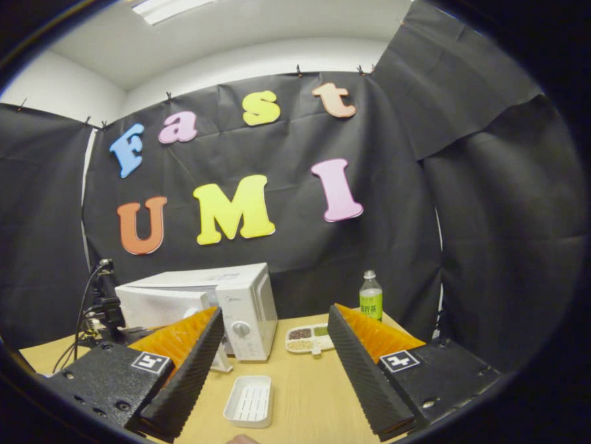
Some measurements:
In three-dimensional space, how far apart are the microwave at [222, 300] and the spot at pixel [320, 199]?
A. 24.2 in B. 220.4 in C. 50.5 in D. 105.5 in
A. 24.2 in
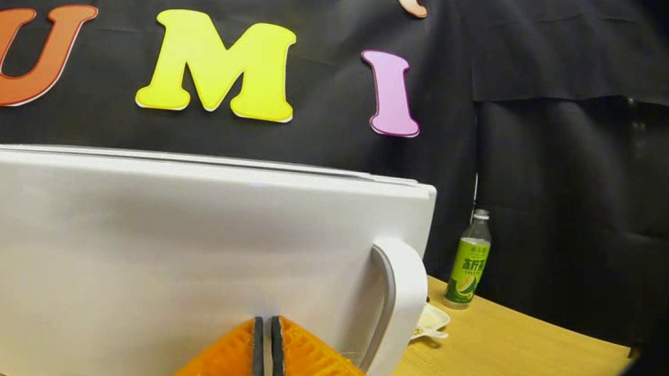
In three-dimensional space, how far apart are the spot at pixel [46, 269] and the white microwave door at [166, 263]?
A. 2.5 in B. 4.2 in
A. 2.5 in
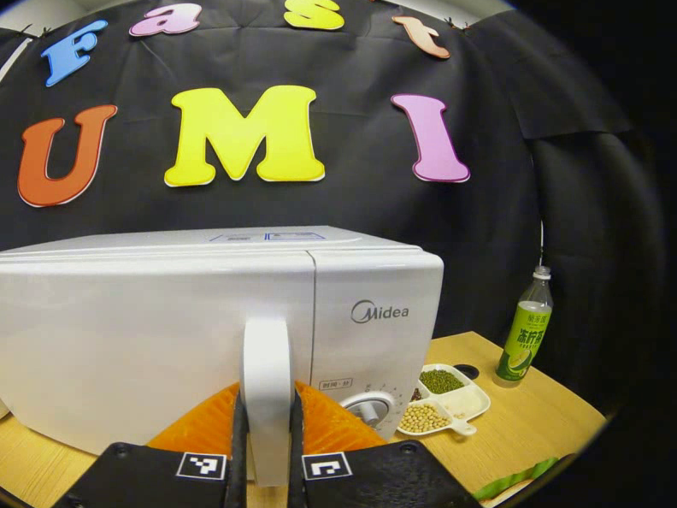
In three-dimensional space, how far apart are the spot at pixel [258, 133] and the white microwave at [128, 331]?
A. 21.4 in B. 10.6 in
A. 21.4 in
